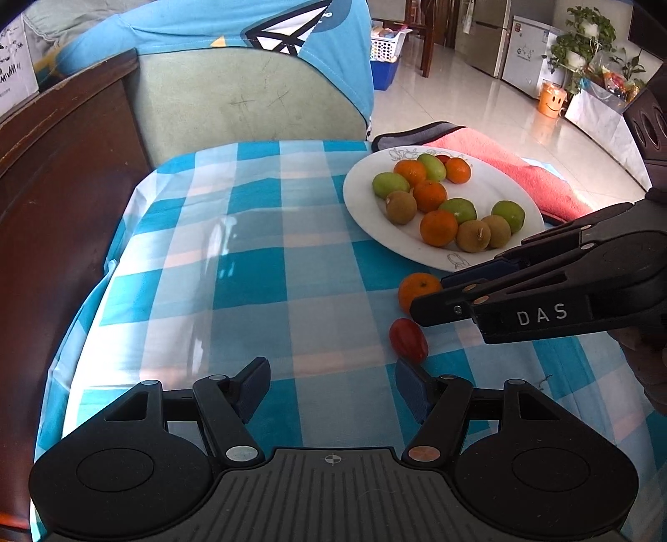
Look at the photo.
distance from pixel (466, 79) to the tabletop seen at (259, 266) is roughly 270.2 cm
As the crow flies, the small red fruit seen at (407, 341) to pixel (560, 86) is 281.8 cm.
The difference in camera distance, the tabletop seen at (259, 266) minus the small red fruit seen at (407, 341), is 5.9 cm.
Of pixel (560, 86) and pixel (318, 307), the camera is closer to pixel (318, 307).
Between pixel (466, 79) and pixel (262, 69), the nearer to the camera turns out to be pixel (262, 69).
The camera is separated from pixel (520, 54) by 177.6 cm.
